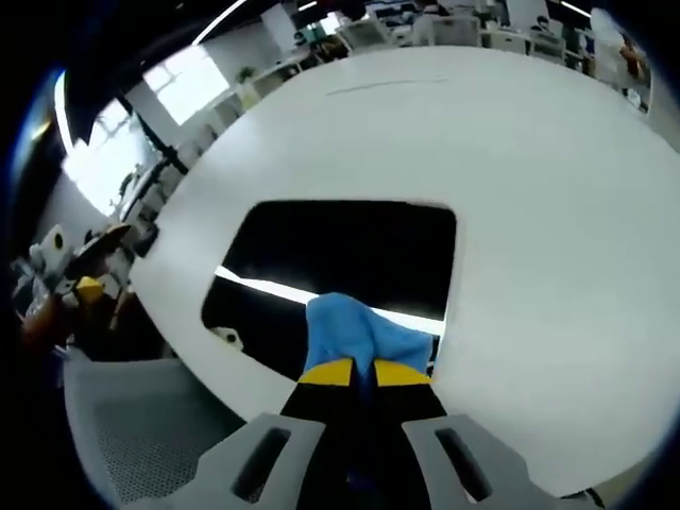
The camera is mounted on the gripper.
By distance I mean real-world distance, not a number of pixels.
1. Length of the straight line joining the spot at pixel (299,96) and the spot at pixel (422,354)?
68.9 cm
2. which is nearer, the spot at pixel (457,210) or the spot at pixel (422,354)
The spot at pixel (422,354)
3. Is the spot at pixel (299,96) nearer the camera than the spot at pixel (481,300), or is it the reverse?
The spot at pixel (481,300)
